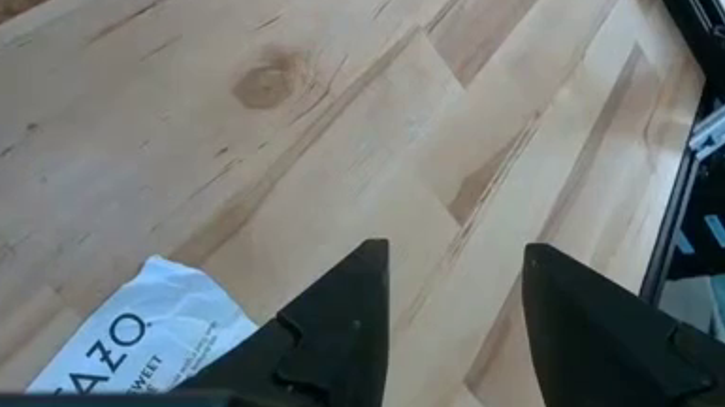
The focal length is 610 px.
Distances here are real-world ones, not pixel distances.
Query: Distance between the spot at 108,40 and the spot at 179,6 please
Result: Close to 0.032 m.
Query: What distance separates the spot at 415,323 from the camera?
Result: 0.272 m or so.
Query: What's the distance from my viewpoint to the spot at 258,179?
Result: The spot at 258,179 sits about 0.240 m away.
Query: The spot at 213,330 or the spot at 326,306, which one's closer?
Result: It's the spot at 326,306.
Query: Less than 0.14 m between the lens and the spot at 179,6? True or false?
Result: false
